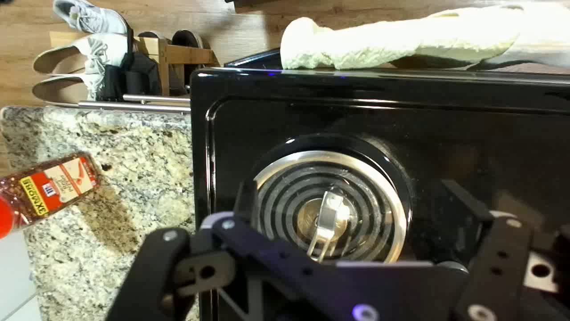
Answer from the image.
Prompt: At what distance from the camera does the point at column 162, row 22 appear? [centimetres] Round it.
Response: 124 centimeters.

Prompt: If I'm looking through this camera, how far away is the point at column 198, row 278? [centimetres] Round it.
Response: 11 centimeters.

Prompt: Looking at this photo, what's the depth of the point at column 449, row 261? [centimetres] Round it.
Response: 36 centimeters.

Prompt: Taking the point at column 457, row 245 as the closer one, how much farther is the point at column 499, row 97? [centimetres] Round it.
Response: 17 centimeters.

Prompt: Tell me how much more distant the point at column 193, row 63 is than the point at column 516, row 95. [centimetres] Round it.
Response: 72 centimeters.

